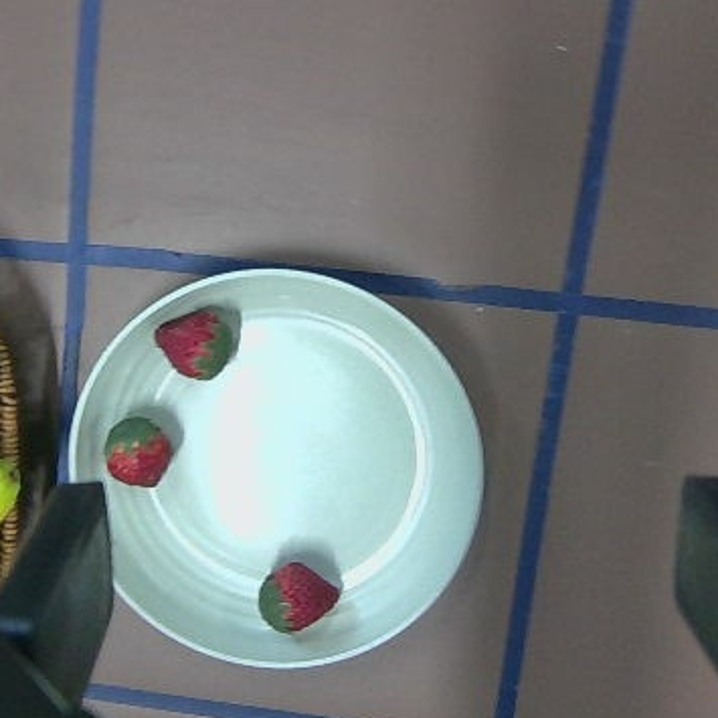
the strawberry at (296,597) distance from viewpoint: 452 millimetres
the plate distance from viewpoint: 461 millimetres
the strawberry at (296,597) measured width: 33 millimetres
